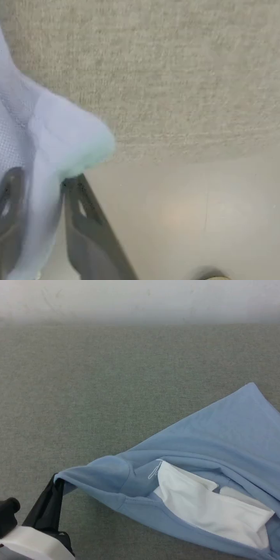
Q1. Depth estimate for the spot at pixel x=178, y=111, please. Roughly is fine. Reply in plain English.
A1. About 17 centimeters.

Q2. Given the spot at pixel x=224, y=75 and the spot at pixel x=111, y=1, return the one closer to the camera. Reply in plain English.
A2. The spot at pixel x=111, y=1 is closer.

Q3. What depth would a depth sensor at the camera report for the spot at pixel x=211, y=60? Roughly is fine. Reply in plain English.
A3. Estimated at 16 centimeters.

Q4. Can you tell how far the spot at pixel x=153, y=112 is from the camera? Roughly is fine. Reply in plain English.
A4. 16 centimeters or so.

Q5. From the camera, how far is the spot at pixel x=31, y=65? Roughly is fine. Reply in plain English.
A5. Around 13 centimeters.

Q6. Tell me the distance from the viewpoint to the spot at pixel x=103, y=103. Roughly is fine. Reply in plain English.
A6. Close to 15 centimeters.

